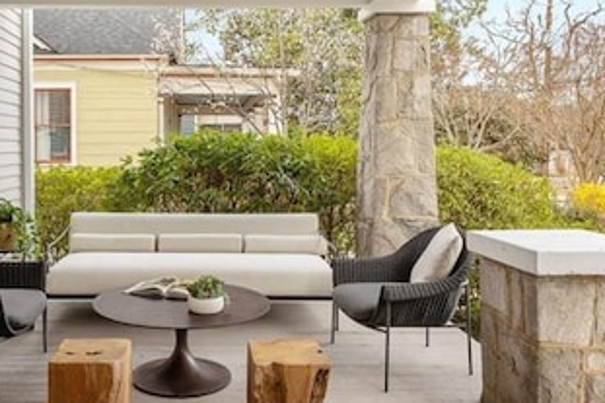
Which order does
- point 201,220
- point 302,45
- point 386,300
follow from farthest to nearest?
point 302,45 > point 201,220 > point 386,300

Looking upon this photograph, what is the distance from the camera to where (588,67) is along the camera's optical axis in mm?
8722

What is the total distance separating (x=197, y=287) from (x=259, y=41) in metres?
7.23

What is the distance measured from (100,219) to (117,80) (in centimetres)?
498

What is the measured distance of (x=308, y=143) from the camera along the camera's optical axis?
6632mm

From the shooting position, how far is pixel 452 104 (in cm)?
1027

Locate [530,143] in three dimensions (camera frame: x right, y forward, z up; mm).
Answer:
(3372, 9573, 926)

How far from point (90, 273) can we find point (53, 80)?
629 centimetres

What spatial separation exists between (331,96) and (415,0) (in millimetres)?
4422

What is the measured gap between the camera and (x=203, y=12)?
1002 centimetres

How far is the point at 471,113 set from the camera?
10.2 m

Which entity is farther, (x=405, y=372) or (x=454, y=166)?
(x=454, y=166)

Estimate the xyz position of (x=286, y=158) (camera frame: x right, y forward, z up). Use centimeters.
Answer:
(-19, 643, 48)

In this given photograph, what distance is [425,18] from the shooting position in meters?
5.65

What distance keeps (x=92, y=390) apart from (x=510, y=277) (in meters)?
2.06

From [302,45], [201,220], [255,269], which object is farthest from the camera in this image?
[302,45]

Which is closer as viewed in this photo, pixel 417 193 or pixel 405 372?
pixel 405 372

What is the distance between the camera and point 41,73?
9400mm

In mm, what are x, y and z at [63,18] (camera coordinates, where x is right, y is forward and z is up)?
(-4917, 11313, 3765)

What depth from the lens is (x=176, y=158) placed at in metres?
6.34

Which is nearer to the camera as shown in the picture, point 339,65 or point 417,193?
point 417,193

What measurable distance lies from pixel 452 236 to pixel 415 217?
1.57m

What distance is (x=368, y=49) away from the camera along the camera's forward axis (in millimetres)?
5725
